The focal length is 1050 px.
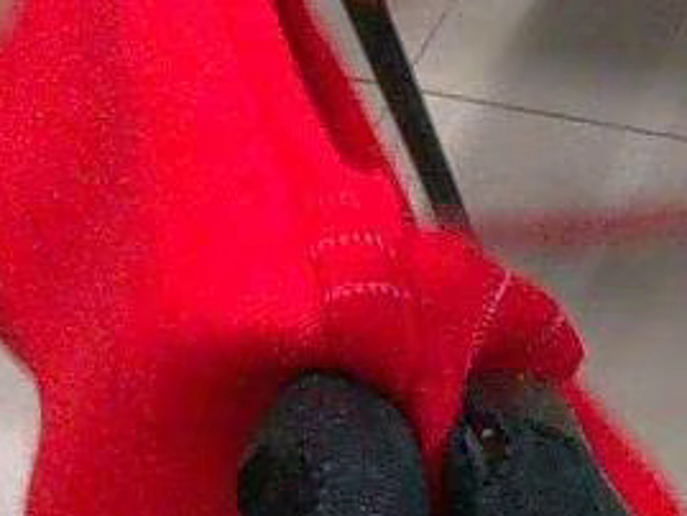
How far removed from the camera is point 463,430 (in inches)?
3.03

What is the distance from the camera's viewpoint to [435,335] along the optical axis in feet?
0.273

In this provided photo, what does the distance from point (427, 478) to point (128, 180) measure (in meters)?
0.051

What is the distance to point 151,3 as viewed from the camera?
118mm

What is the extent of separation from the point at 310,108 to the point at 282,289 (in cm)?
2.6

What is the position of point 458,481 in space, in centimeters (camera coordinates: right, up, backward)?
(0.8, -1.6, -7.3)

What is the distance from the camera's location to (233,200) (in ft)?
0.311

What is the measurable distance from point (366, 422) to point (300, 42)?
0.183 ft

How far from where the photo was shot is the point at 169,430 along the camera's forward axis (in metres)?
0.098

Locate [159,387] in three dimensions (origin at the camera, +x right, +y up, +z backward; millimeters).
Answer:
(-17, -12, -95)

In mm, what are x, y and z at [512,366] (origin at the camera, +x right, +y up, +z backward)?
(14, -9, -88)

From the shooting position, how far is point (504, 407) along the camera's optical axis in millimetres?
78

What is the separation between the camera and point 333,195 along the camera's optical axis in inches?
3.69

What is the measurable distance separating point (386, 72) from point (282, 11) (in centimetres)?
73.1

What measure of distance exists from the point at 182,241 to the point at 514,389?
1.32 inches

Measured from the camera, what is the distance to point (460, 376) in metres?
0.082

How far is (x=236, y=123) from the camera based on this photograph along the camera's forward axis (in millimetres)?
102

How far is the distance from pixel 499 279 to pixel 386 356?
15 mm
